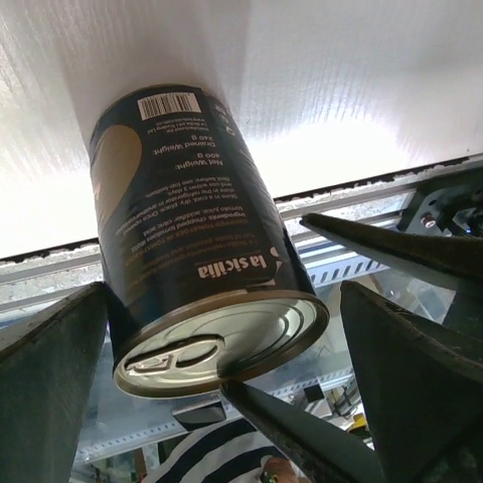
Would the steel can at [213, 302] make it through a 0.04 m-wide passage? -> No
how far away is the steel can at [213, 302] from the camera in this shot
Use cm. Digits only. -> 10.7
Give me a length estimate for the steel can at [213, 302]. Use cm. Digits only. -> 11.9
